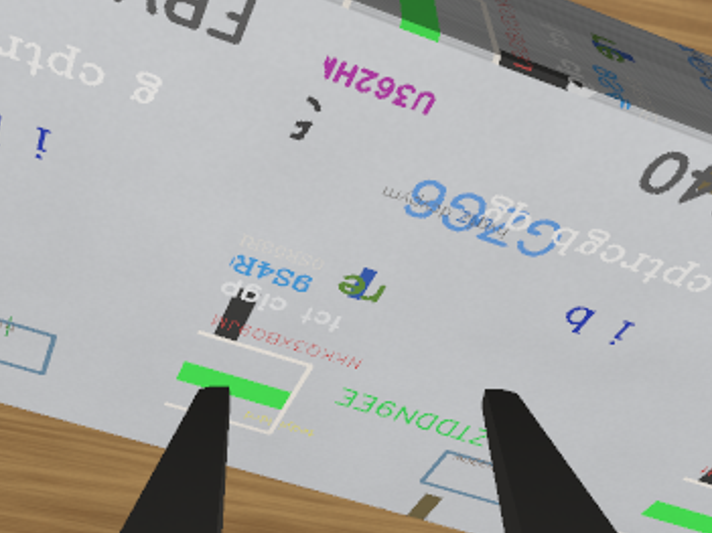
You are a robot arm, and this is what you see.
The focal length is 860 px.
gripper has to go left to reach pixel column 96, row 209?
Yes
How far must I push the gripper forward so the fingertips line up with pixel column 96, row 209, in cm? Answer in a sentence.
The approach depth from the fingertips to pixel column 96, row 209 is about 0.7 cm.
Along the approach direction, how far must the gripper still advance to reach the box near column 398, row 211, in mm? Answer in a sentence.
Moving straight along its axis, the tool tip reaches the level of the box near column 398, row 211 after 5 mm.
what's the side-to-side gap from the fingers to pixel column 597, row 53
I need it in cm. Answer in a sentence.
In the left-right direction, pixel column 597, row 53 is displaced from the claw by 2.8 cm to the right.
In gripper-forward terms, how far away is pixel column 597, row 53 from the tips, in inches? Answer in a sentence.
The approach depth from the fingertips to pixel column 597, row 53 is about 0.7 in.
